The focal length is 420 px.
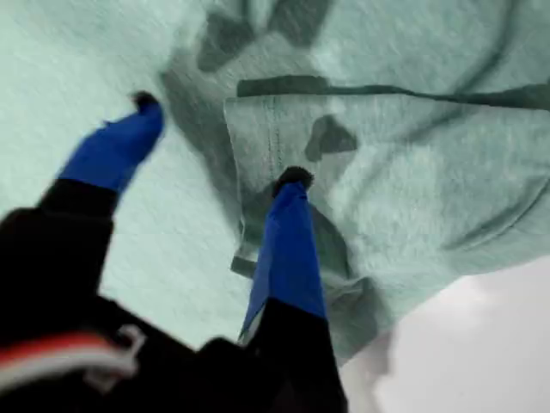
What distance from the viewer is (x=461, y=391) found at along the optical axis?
0.232 m

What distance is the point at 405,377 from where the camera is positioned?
23.8 centimetres

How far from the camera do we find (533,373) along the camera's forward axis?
0.212 metres

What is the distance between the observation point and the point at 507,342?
0.206 meters

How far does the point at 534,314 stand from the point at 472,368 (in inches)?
1.84

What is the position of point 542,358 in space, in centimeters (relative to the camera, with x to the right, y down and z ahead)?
(13.1, 7.3, 20.5)

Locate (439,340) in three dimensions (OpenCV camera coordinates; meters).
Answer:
(0.086, 0.069, 0.218)

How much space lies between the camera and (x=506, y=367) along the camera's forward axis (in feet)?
0.703

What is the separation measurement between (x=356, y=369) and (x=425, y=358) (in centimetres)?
4.1

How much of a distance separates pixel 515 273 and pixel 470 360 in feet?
0.196

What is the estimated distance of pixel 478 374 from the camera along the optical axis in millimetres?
222

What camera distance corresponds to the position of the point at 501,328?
0.203m

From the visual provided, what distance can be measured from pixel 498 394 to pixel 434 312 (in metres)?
0.063

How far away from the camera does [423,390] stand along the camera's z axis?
0.239 meters

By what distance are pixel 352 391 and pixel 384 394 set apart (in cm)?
1.9

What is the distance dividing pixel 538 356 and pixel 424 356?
0.171 ft

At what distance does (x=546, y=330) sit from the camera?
7.76 inches

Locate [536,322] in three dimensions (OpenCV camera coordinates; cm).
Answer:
(12.2, 5.3, 19.6)
